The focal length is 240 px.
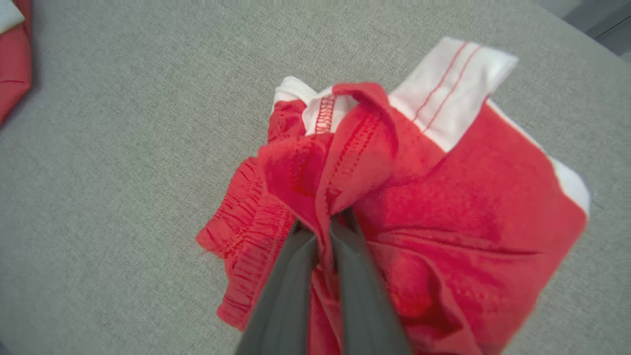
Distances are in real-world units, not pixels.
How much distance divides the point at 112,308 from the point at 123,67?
0.566ft

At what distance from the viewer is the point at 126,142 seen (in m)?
0.167

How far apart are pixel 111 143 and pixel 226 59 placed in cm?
10.1

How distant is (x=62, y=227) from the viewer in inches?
6.69

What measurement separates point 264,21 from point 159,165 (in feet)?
0.406

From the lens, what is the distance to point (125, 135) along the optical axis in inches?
6.61

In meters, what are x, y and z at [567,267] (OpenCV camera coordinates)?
(0.148, 0.054, 0.137)

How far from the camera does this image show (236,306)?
0.122m

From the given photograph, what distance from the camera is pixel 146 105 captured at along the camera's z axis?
16.8 cm

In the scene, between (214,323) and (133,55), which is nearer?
(214,323)

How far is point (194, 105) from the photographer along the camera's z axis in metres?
0.165

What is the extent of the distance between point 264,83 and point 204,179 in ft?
0.248

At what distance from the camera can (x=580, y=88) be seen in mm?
157

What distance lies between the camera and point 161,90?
168mm

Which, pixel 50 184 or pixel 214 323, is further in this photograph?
pixel 50 184

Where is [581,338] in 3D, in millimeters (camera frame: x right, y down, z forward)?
(156, 96, 132)
